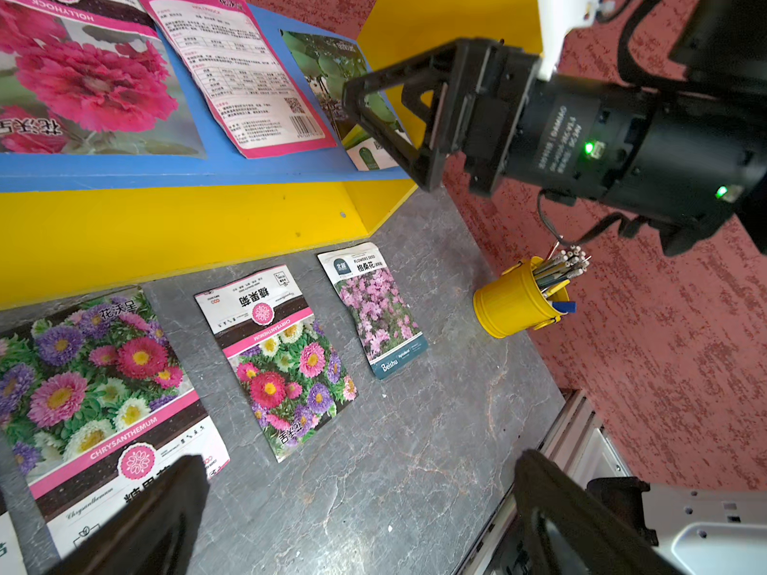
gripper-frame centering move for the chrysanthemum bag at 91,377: 21.1 cm left; 8.8 cm down
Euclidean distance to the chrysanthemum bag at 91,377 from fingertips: 26.5 cm
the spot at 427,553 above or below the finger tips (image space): below
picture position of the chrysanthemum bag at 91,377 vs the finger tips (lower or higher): higher
